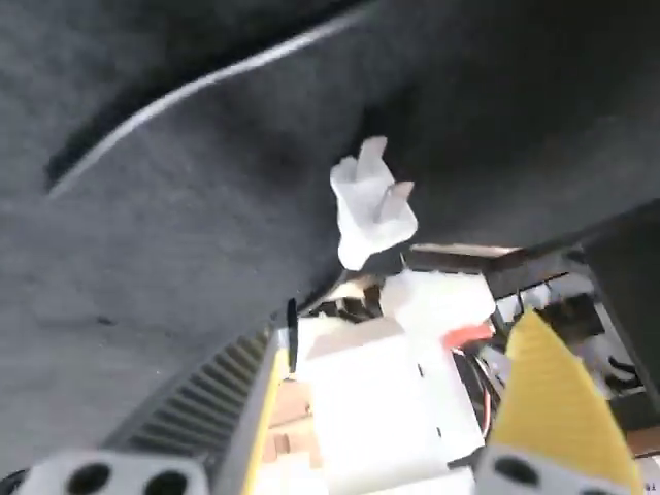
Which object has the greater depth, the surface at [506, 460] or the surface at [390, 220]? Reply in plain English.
Looking at the surface at [506, 460] and the surface at [390, 220], the one further back is the surface at [390, 220].
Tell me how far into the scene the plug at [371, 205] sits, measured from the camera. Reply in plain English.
The distance from the camera to the plug at [371, 205] is 0.117m.
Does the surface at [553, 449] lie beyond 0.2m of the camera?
No
